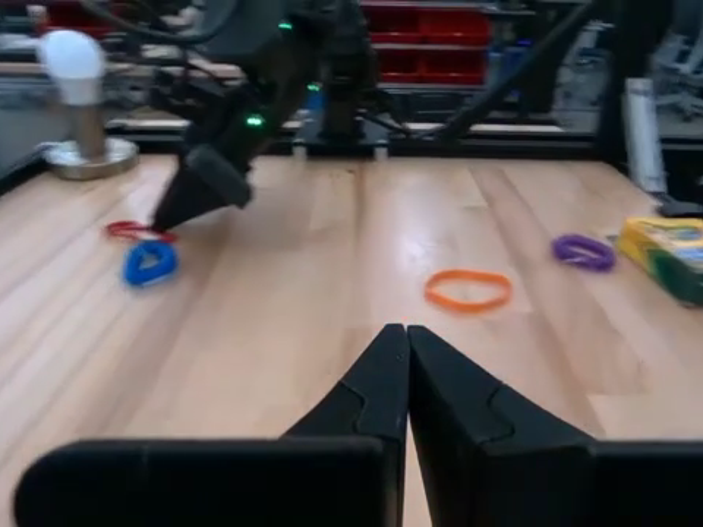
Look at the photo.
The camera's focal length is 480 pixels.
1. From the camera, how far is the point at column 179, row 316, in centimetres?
33.6 centimetres or so.
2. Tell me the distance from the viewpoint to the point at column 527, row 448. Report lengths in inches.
Depth: 2.1 inches.
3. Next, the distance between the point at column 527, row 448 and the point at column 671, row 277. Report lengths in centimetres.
Roughly 37.4 centimetres.
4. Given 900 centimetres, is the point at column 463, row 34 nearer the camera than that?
Yes.
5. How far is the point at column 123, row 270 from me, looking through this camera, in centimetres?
37.5 centimetres.
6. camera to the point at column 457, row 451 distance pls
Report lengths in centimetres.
Maybe 6.5 centimetres.
